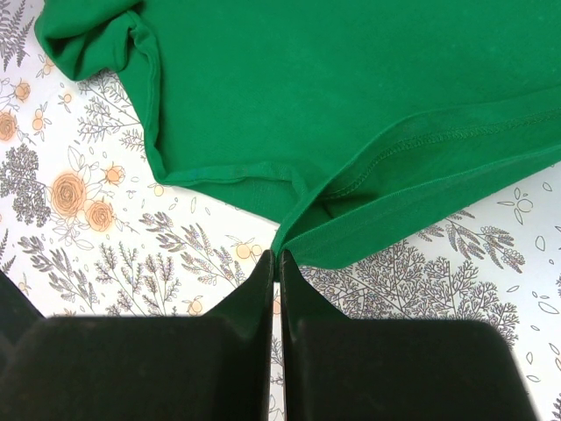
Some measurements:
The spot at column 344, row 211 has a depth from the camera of 22 centimeters.
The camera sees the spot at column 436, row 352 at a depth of 3 centimeters.
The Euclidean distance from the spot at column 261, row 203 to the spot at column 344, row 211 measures 6 centimeters.
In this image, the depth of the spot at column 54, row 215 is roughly 32 centimeters.
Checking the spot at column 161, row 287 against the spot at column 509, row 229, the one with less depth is the spot at column 509, row 229.
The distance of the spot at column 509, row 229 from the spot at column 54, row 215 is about 37 centimeters.
